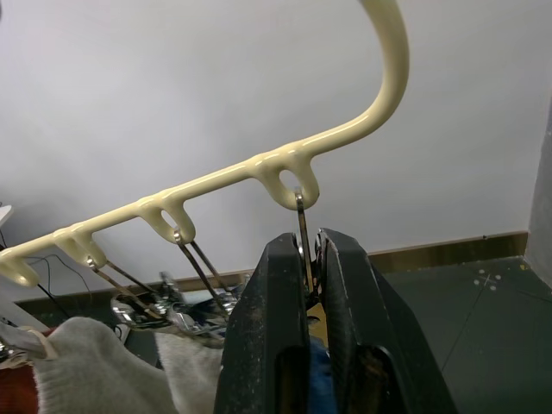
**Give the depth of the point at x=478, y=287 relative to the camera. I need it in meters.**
Approx. 0.981 m

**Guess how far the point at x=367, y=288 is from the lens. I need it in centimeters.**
Approx. 7.1 cm

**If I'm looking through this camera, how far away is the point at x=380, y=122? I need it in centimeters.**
Approx. 9.8 cm

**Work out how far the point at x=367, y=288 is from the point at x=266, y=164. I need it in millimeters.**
Approx. 61 mm

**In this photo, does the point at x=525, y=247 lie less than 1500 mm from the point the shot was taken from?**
Yes

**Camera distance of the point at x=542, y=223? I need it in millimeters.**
Approx. 826 mm

